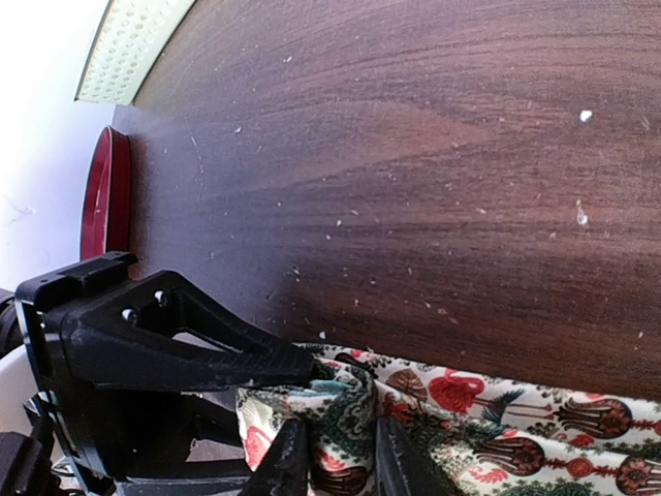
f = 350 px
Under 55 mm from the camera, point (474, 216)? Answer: No
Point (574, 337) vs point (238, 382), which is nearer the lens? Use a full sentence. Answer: In the comparison between point (574, 337) and point (238, 382), the closer to the camera is point (574, 337).
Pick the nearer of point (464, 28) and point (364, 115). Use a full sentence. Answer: Depth-wise, of point (464, 28) and point (364, 115), the nearer is point (464, 28).
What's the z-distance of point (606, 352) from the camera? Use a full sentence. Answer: The camera is separated from point (606, 352) by 62 mm.
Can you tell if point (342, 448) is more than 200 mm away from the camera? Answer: No
